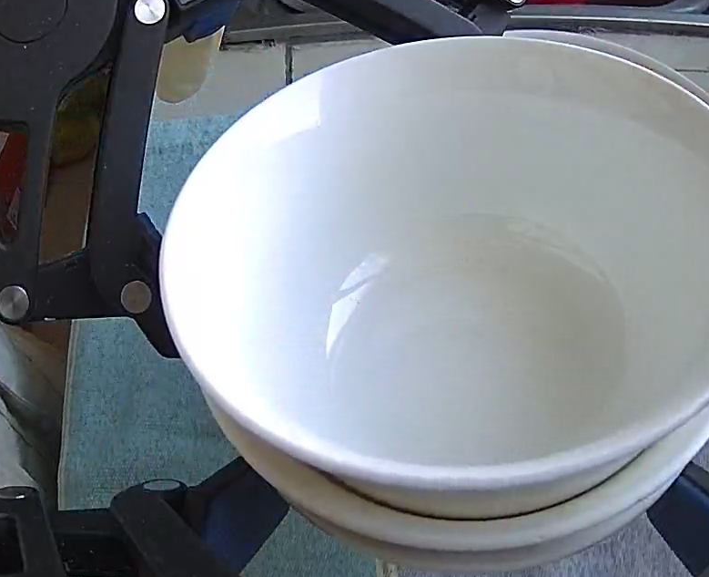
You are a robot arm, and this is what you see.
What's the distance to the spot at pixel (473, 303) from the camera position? 144 mm
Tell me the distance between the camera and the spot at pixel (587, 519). 84 mm
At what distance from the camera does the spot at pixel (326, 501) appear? 93 mm
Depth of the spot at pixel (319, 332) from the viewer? 142 mm
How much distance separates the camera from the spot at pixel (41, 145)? 134 mm
